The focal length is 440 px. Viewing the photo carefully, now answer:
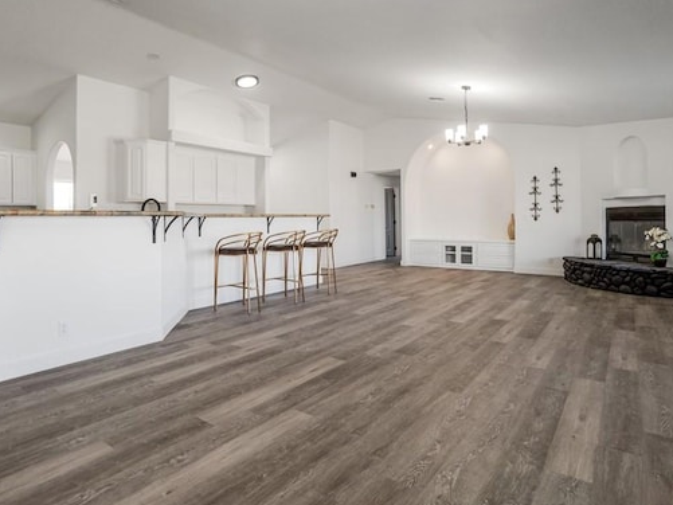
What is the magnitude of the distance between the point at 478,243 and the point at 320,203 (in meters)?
3.38

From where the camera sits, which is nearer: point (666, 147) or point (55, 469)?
point (55, 469)

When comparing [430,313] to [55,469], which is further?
[430,313]

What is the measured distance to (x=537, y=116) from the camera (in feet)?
24.2

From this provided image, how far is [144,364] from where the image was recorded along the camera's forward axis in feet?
10.4

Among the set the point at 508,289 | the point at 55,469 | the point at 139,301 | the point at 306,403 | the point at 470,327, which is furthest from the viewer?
the point at 508,289

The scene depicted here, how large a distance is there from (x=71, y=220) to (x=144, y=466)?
2.10 meters

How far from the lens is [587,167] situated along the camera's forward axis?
25.7 ft

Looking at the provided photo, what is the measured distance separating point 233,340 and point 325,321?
1091 mm

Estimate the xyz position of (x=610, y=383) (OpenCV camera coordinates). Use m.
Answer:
(1.76, 0.85, 2.90)

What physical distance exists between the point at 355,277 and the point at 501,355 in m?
4.60

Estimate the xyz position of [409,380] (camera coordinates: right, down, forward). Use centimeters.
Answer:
(48, 85, 291)

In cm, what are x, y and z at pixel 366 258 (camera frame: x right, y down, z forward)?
(69, 15, 1044)

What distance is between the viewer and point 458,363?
3.27 metres

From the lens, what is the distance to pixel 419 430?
7.30 ft

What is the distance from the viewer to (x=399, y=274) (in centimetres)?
835

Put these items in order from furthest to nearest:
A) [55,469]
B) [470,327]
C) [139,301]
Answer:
[470,327] > [139,301] > [55,469]

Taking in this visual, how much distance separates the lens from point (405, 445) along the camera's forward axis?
2073 mm

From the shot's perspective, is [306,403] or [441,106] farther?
[441,106]

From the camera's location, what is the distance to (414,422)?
2312 millimetres

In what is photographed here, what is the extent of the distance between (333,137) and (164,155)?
158 inches

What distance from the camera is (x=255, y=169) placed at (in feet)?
27.2

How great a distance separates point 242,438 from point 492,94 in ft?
18.9
